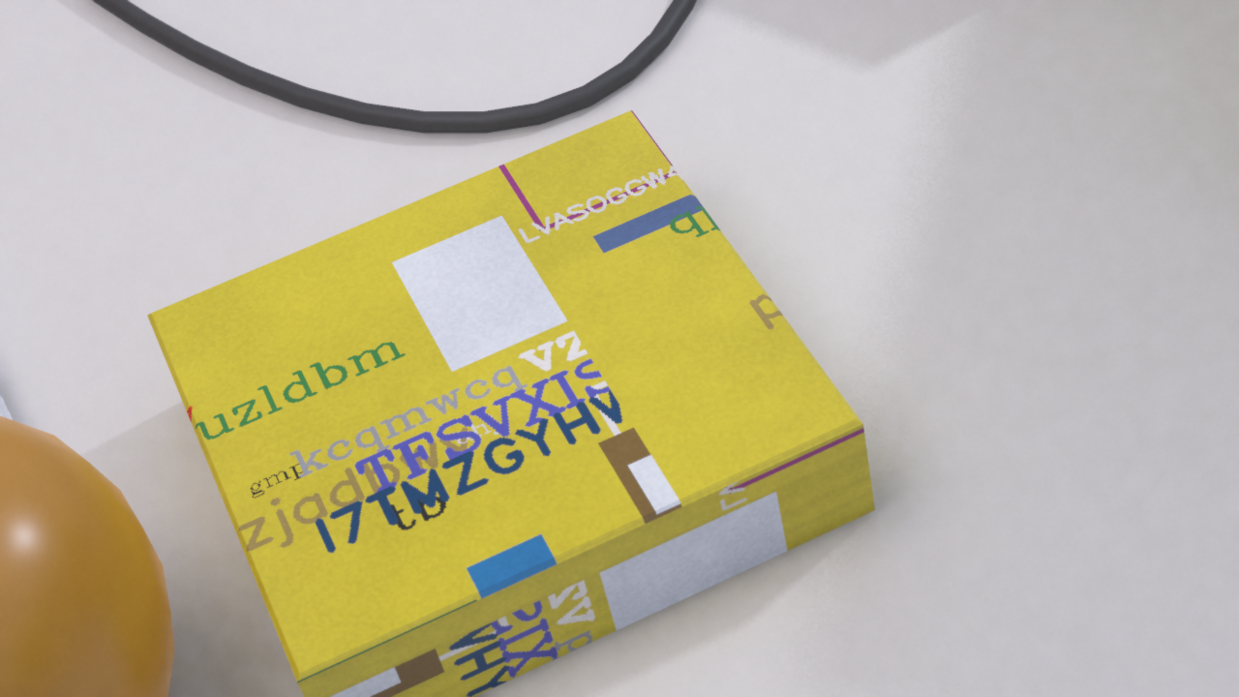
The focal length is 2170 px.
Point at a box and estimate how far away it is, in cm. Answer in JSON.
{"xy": [508, 421], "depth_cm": 32.9}
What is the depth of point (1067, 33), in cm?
40.1
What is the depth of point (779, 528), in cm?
32.5
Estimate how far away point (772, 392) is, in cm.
32.3
